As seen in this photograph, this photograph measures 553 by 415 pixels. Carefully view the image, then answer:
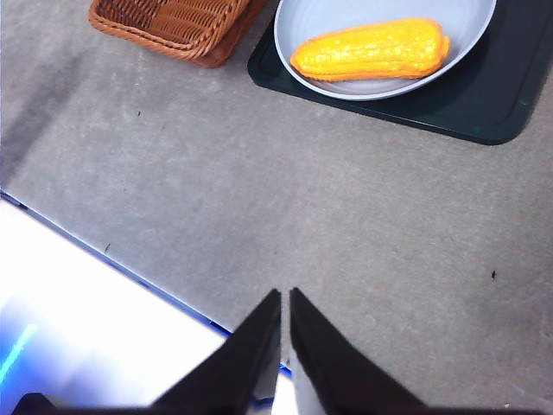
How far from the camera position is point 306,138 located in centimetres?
36.6

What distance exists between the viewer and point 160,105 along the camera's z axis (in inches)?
17.32

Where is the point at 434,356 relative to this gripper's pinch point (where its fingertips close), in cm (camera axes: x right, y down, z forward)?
(10.4, 7.5, 14.9)

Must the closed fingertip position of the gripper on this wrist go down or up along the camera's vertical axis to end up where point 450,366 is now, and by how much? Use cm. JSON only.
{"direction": "down", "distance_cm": 8.0}

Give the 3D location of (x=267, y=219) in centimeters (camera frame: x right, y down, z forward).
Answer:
(-1.4, 1.2, 34.9)

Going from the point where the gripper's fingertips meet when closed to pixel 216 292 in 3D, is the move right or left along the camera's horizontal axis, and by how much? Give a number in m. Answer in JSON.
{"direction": "left", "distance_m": 0.060}

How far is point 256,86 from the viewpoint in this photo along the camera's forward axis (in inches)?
16.00

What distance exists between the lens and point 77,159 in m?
0.45

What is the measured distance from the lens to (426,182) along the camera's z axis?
316mm

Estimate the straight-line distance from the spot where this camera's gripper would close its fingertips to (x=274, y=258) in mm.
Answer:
212

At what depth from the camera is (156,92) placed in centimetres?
44.9

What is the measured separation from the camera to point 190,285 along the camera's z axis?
351 mm

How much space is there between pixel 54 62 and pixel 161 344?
1.381ft

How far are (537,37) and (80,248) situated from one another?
1.535 feet

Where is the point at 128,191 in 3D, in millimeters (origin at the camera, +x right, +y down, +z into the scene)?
(-163, -16, 412)

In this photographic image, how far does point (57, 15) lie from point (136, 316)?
1.569 ft

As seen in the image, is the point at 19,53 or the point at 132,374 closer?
the point at 132,374

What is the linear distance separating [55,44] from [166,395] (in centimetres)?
61.9

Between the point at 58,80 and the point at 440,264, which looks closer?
the point at 440,264

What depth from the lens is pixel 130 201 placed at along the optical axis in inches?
15.98

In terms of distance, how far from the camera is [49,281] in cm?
40.2

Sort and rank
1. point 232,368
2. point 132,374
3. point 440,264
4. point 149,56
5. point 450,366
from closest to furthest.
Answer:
1. point 232,368
2. point 450,366
3. point 440,264
4. point 132,374
5. point 149,56

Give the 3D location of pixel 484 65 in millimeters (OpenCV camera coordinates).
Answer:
(170, -120, 332)

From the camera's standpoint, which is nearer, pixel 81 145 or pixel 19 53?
pixel 81 145

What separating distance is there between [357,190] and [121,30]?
0.978 ft

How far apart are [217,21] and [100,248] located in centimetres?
25.0

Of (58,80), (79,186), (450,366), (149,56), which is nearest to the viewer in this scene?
(450,366)
